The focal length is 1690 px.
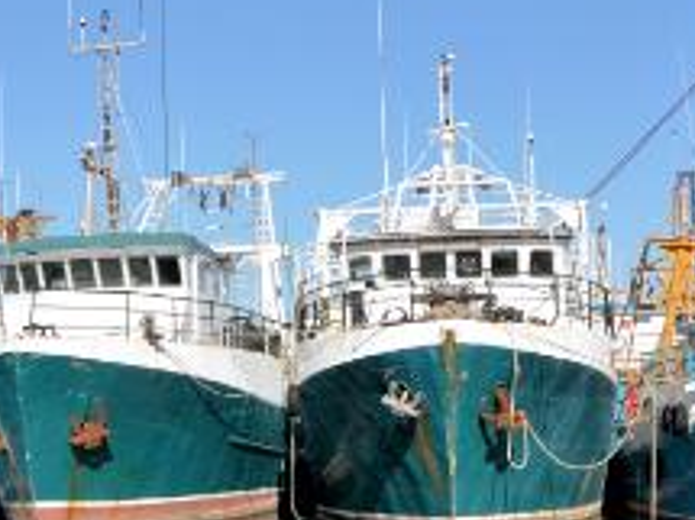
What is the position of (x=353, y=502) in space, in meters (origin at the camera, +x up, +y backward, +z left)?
(-5.22, -36.67, -0.14)

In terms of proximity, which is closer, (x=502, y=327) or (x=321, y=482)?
(x=502, y=327)

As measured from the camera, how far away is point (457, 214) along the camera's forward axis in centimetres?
3899

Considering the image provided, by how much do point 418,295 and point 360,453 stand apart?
11.6 ft

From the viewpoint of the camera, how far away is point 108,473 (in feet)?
105

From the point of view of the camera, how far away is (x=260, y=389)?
122ft

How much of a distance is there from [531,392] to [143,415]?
23.9ft

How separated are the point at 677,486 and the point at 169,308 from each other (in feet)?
44.0

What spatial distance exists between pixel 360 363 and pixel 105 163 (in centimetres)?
1262

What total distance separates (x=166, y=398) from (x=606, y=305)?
12.2 metres

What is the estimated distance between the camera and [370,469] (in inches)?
1375

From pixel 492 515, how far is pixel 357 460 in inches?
125

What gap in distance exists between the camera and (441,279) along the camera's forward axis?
3654cm

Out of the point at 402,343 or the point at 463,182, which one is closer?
the point at 402,343

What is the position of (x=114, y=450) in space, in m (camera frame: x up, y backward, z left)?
(-3.62, -31.90, 4.40)

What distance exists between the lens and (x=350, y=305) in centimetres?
3659

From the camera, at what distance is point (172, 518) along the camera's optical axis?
112 ft

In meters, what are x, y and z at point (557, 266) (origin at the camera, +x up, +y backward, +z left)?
(-0.16, -36.74, -4.37)

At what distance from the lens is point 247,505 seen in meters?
37.8

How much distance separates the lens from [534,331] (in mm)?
31945

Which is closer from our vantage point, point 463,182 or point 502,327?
point 502,327
